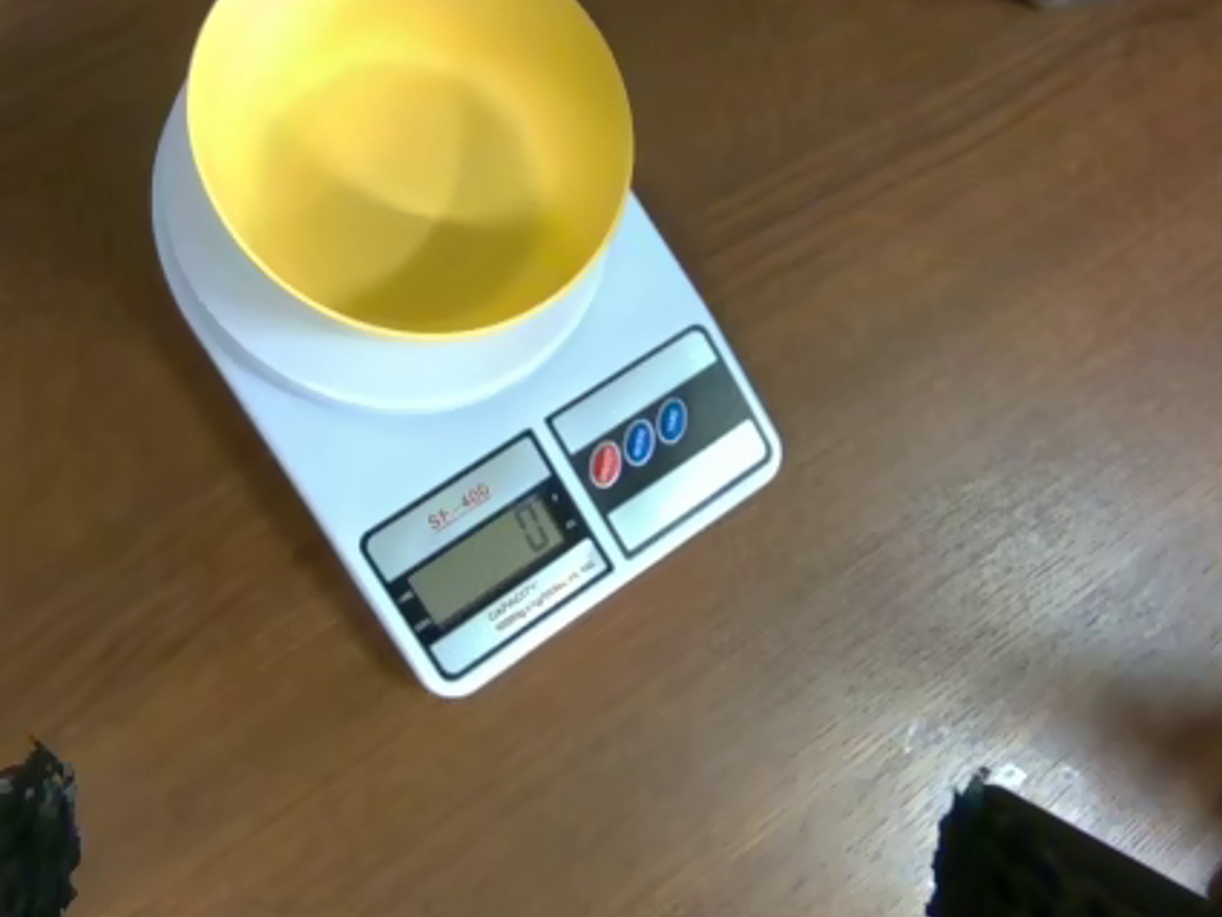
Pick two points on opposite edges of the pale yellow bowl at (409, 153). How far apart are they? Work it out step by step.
Physical span ≈ 11.8 cm
Edges: (194, 160), (631, 160)
Span in the image = 631 - 194 = 437 px
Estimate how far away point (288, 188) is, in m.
0.28
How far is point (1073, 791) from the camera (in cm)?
36.5
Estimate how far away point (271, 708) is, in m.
0.30
